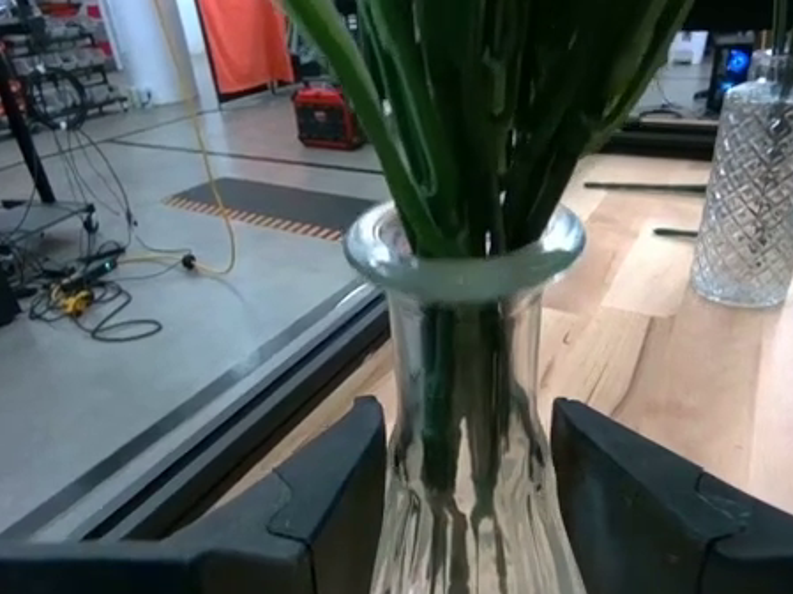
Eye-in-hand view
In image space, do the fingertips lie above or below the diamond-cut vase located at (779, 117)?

Below

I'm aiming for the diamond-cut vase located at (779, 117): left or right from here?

Right

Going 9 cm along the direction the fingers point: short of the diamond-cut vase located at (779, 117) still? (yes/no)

Yes

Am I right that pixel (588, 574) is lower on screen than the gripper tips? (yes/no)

Yes

